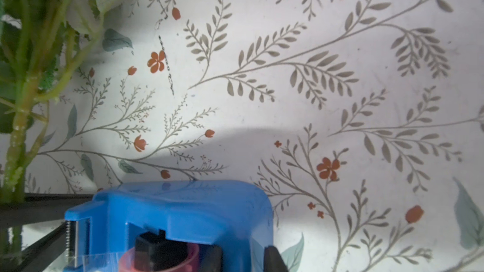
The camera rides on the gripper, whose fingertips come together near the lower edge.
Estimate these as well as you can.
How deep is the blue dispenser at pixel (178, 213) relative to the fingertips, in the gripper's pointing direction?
0.010 m.
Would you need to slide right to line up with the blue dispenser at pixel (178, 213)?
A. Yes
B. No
B
